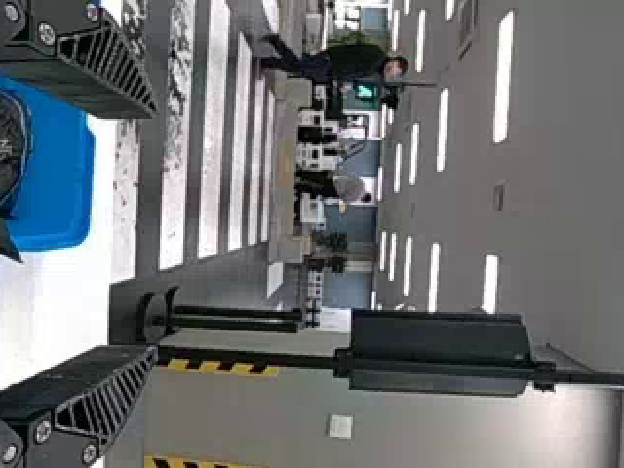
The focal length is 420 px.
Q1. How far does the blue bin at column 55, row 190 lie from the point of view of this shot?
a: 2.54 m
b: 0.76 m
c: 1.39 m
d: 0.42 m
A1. d

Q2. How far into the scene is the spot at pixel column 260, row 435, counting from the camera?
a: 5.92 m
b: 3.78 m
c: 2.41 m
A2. c

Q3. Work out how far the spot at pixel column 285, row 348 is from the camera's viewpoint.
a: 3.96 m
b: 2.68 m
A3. b

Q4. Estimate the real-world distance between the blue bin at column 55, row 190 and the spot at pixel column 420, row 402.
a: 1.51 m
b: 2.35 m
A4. b

